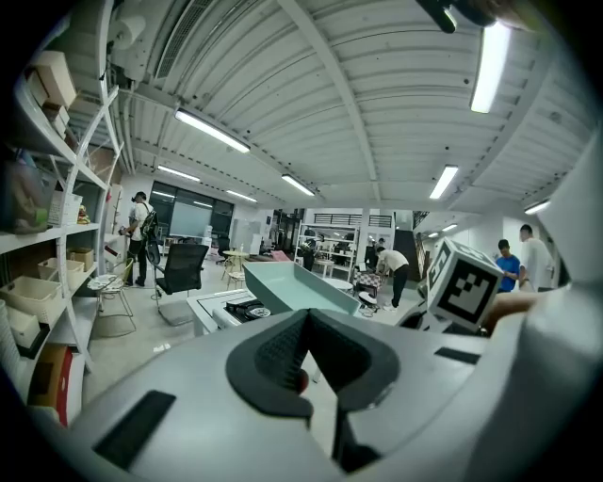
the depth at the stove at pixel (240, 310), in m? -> About 0.48 m
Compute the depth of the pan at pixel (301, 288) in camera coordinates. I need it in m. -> About 0.33 m
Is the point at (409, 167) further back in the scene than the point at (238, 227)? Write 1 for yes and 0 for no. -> 0
